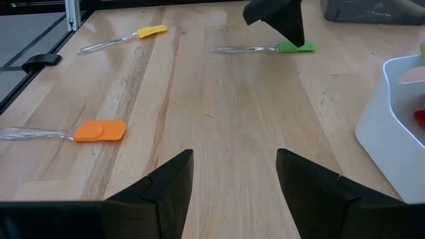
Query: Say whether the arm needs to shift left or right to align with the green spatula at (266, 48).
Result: Right.
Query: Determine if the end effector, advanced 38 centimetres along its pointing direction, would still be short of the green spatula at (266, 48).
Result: No.
